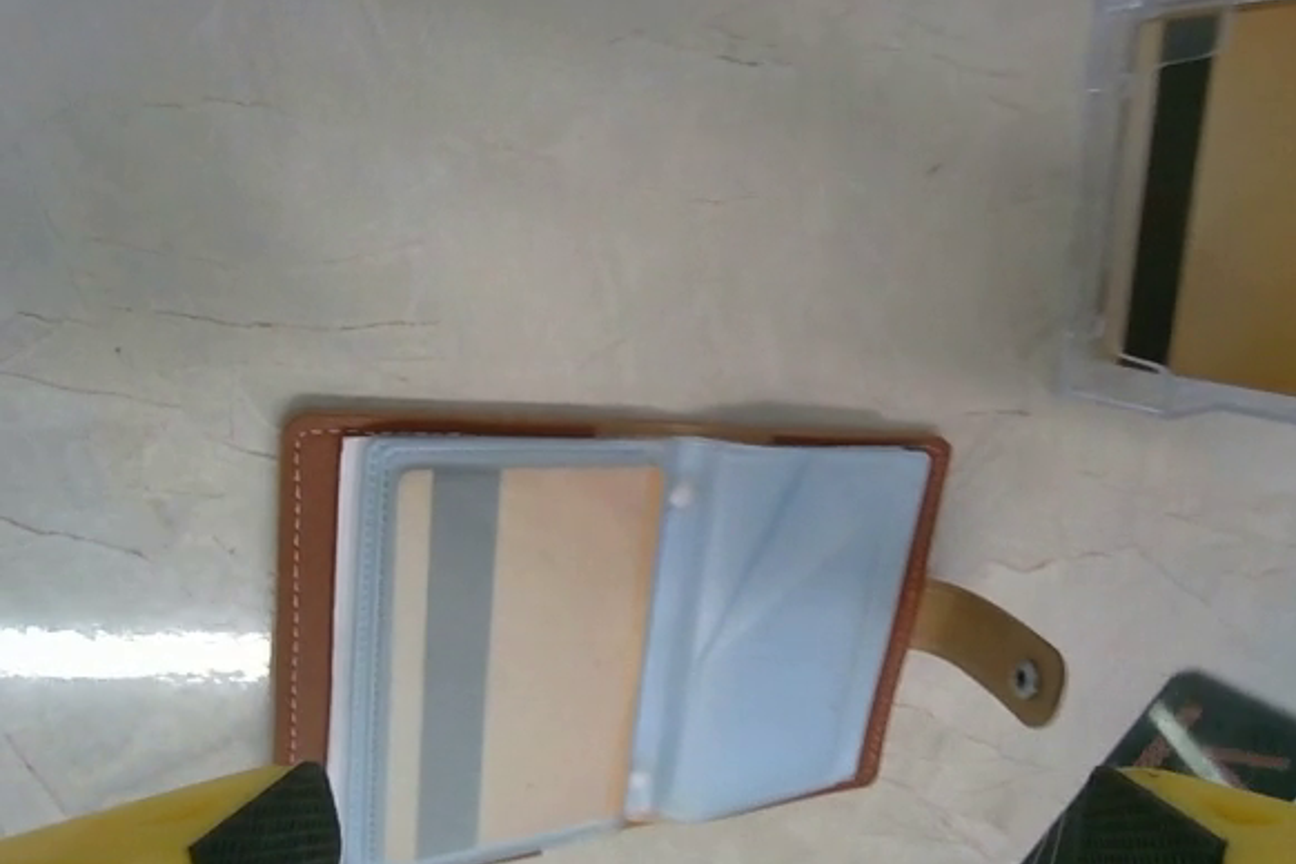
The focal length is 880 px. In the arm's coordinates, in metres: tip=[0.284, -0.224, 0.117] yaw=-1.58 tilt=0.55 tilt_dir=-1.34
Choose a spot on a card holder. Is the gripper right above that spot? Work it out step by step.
Card holder: pixel (624, 637)
Spot straight below the gripper: (463, 540)
Offset right in the image ≈ 0.032 m
Offset up in the image ≈ -0.030 m
Image right, in the arm's axes = (cos(yaw), sin(yaw)) = (cos(-1.58), sin(-1.58)) = (-0.009, -1.000)
Image up, in the arm's axes = (-sin(yaw), cos(yaw)) = (1.000, -0.009)
Move = offset right × image right + offset up × image up = 0.032 × (-0.009, -1.000) + (-0.030) × (1.000, -0.009) = (-0.030, -0.032) m
New position = tip + move = (0.284, -0.224) + (-0.030, -0.032) = (0.254, -0.256) m
Distance to move = √((-0.030)² + (-0.032)²) = 0.044 m
Lined up (within 0.02 m)? 0.044 ≥ 0.02, so no
